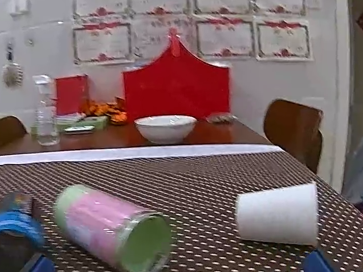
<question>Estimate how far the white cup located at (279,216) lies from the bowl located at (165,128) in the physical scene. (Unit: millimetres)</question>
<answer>541 millimetres</answer>
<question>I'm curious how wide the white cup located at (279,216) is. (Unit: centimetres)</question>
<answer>6.0 centimetres</answer>
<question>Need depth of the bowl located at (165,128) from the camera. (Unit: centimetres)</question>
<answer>81.7 centimetres</answer>
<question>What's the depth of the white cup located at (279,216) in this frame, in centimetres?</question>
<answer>31.7 centimetres</answer>
